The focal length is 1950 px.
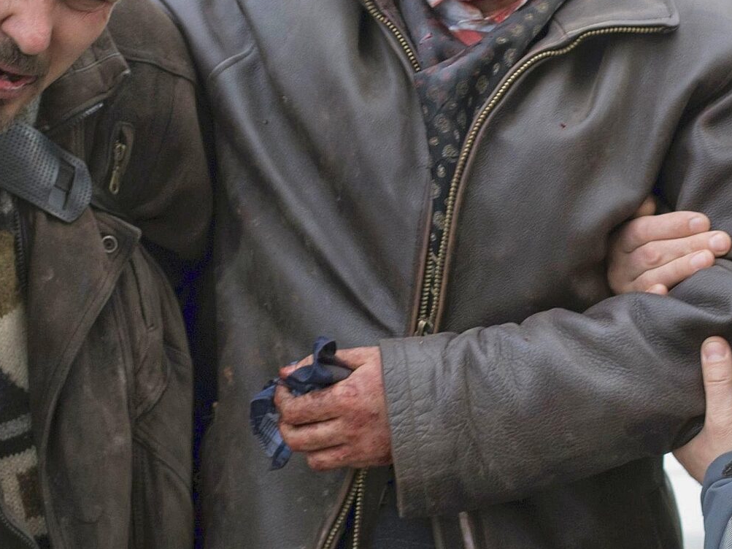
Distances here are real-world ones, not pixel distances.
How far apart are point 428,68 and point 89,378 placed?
0.54 m

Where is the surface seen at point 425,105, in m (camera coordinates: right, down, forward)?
(0.07, -0.20, 2.28)

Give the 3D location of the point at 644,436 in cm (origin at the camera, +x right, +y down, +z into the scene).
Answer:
(31, 18, 217)

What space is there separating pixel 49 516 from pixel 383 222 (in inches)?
19.9

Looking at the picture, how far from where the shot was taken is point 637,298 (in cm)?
216

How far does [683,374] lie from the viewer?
2150 mm

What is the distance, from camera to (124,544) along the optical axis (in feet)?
7.39

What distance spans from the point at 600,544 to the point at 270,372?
44cm

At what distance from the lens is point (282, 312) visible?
91.4 inches

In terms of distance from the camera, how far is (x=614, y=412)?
7.05 feet

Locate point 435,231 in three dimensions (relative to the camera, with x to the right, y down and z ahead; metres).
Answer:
(0.08, -0.05, 2.25)

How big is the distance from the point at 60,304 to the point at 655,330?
2.17 feet

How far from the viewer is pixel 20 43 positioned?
81.6 inches

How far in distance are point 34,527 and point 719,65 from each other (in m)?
0.94

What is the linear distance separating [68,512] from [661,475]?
0.72 m

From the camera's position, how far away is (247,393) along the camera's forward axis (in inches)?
92.1

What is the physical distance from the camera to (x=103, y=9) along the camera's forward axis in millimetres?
2161

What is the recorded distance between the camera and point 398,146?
2262 millimetres
